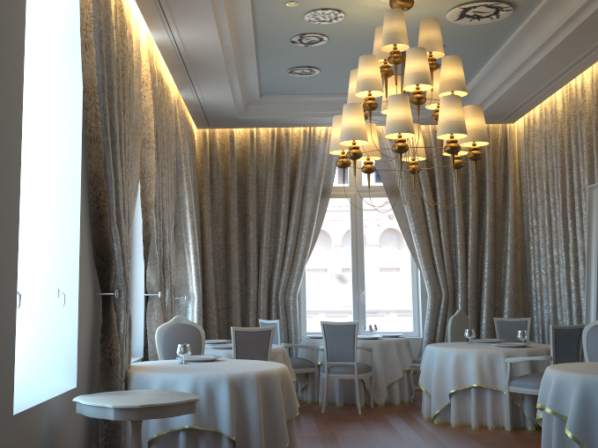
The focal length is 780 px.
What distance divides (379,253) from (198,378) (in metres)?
13.4

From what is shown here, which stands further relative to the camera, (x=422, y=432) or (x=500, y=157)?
(x=500, y=157)

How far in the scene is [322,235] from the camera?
19.1m

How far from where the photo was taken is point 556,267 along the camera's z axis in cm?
1100

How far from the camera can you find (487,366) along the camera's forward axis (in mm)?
8638

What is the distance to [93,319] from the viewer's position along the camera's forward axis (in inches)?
242

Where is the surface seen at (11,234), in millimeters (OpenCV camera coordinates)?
(-1588, 60, 4210)

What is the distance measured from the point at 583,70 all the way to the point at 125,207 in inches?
237

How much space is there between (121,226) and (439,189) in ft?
23.2

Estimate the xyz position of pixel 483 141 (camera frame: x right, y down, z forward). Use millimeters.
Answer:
(1652, -746, 7125)

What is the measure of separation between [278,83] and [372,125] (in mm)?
3144

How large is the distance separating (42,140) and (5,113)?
1684 mm

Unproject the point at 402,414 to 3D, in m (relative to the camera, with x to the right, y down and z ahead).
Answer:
(1.23, 2.28, 9.60)

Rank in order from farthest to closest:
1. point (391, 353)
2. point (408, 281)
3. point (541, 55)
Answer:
1. point (408, 281)
2. point (391, 353)
3. point (541, 55)

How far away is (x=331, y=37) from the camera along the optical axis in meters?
8.83

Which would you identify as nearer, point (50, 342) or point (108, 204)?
point (50, 342)

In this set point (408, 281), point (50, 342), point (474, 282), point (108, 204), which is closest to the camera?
point (50, 342)

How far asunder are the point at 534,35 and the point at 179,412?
19.8ft

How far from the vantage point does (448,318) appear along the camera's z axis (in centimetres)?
1202

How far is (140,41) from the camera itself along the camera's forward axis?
805cm

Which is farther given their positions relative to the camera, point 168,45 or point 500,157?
point 500,157

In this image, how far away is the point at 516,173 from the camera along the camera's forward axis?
1254cm

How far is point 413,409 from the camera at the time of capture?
9.98m
